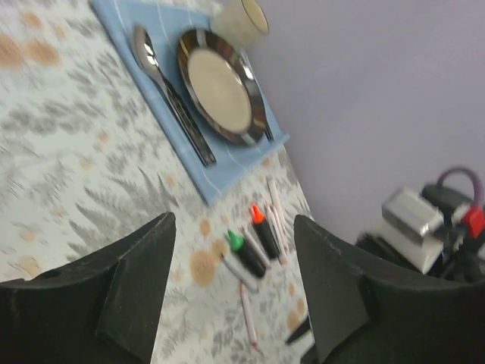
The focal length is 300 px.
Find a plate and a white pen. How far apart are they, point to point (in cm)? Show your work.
Plate: pixel (224, 91), depth: about 53.4 cm
White pen: pixel (246, 305), depth: about 41.5 cm
Gap across the image: about 33.8 cm
Depth gap = 53.4 - 41.5 = 11.9 cm
Total distance = sqrt(gap across the image^2 + depth gap^2) = sqrt(33.8^2 + 11.9^2) = 35.8 cm
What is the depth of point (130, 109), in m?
0.372
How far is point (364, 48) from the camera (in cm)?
59.4
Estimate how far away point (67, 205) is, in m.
0.279
